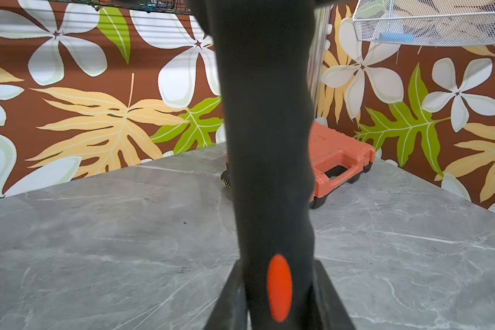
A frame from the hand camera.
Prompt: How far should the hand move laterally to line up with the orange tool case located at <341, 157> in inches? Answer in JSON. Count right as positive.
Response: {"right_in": 5.1}

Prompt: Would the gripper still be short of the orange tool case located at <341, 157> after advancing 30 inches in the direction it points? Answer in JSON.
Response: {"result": false}

